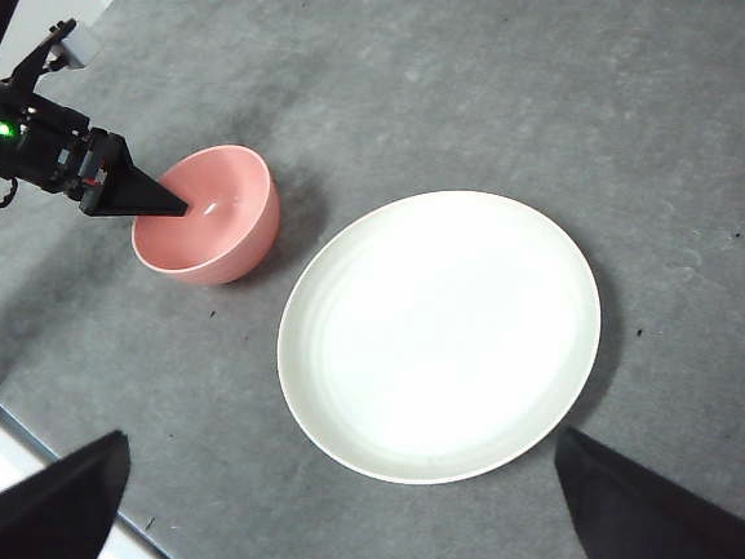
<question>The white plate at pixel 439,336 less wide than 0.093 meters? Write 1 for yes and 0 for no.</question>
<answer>0</answer>
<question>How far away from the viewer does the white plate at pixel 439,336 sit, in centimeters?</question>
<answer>37.7 centimeters.</answer>
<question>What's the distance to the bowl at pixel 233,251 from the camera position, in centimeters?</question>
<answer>41.4 centimeters.</answer>
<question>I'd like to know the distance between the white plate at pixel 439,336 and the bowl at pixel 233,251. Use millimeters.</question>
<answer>157 millimeters.</answer>
